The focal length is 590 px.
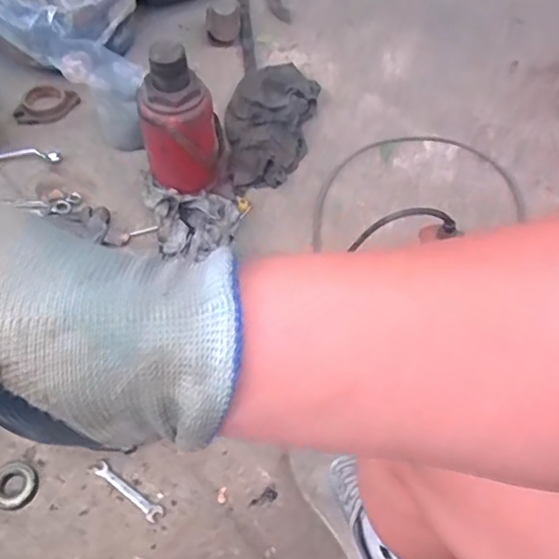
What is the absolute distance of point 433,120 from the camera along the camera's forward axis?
1.26 m

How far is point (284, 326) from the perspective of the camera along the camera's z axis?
0.608ft

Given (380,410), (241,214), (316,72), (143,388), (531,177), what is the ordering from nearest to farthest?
(143,388) < (380,410) < (241,214) < (531,177) < (316,72)

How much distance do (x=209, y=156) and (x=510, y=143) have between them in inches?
24.27

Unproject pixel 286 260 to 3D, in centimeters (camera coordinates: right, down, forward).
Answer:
(0.2, -0.6, 20.3)

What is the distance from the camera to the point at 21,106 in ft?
4.00

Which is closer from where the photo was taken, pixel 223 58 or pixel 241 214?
pixel 241 214

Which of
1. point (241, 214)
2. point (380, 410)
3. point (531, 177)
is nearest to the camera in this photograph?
point (380, 410)

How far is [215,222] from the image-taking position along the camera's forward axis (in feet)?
3.19

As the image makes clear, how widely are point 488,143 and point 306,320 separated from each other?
44.96 inches

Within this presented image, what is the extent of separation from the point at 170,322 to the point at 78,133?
1.14 m

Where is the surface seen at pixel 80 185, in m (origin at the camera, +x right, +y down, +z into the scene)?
(-0.374, -0.176, 1.118)

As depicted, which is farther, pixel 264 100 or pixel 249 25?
pixel 249 25

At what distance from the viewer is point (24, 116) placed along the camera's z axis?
1.22m

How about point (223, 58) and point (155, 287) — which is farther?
point (223, 58)

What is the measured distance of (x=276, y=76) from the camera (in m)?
1.27

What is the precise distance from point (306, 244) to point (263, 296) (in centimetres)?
86.8

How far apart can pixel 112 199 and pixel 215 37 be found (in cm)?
55.9

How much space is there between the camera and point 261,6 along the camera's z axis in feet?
4.91

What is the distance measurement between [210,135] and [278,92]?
1.009ft

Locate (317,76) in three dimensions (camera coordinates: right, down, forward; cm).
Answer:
(8.6, -45.8, 134.0)

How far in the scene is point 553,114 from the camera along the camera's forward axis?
4.093 feet

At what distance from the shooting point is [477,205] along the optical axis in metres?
1.11
